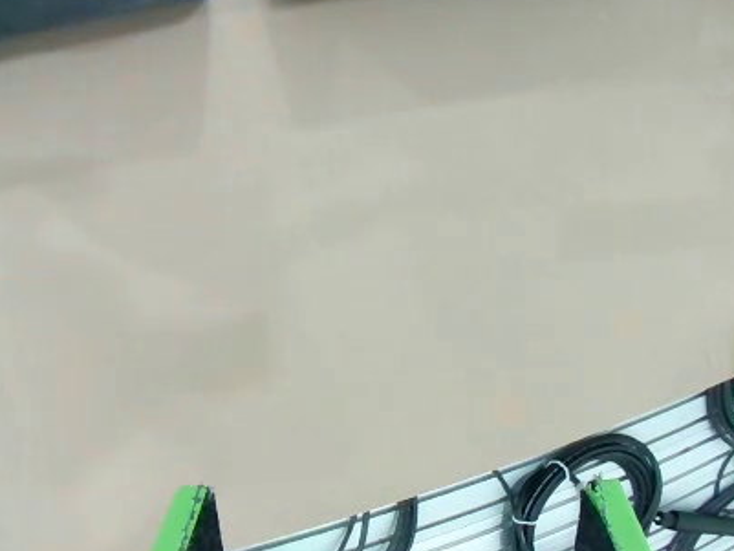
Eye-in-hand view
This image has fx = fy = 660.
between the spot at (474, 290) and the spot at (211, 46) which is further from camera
The spot at (474, 290) is the more distant one.

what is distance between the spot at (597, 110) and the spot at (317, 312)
Somewhere around 21.8 cm.

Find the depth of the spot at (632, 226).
About 41.7 cm from the camera.

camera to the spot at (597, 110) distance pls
About 39.9 cm.

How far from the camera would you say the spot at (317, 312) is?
Approximately 37.6 cm.

